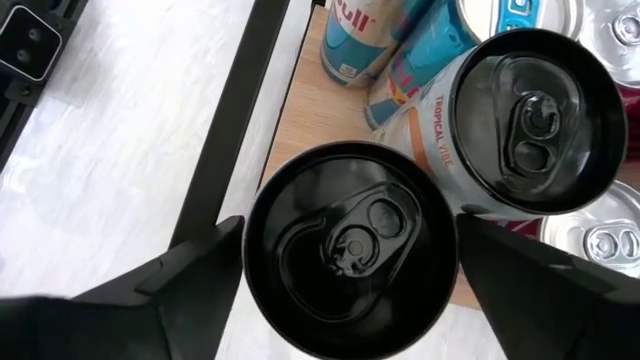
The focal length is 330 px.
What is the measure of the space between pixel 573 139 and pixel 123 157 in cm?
29.4

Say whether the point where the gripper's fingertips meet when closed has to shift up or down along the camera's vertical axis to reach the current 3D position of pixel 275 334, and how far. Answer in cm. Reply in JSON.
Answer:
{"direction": "down", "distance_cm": 10.7}

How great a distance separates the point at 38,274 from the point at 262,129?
8.22 inches

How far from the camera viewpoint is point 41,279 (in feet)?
0.817

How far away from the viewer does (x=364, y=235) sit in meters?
0.092

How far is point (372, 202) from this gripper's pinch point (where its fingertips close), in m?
0.021

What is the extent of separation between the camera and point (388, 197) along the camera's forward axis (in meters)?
0.094

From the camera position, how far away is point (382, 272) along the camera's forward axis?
0.094 m

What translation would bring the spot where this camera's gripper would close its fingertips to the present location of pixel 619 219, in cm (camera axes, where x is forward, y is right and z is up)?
(1.9, 10.9, 0.3)

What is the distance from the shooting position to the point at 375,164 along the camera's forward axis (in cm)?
9.7

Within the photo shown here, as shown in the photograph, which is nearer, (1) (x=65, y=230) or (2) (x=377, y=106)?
(2) (x=377, y=106)

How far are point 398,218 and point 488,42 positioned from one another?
0.184 feet

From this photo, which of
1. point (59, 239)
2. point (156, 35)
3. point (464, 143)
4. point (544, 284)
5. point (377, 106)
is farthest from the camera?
point (156, 35)

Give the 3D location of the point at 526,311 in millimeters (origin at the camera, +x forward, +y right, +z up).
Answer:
(74, 48, -30)

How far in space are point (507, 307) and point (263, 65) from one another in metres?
0.098

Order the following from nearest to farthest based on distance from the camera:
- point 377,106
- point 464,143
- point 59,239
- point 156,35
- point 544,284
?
point 544,284, point 464,143, point 377,106, point 59,239, point 156,35

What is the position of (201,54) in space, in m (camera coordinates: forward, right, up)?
(0.285, -0.105, 0.111)

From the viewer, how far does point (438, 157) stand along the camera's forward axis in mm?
94

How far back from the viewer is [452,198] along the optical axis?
0.099m

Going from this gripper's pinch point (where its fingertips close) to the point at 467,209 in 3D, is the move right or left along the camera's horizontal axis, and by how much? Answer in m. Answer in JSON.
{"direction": "right", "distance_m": 0.036}

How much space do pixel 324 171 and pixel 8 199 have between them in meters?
0.294

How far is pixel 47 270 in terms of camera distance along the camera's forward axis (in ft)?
0.821

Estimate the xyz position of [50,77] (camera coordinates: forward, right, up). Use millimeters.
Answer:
(268, -226, 86)

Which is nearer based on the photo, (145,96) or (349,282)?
(349,282)

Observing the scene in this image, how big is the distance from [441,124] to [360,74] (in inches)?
5.66

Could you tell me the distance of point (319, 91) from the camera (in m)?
0.244

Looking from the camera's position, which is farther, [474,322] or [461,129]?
[474,322]
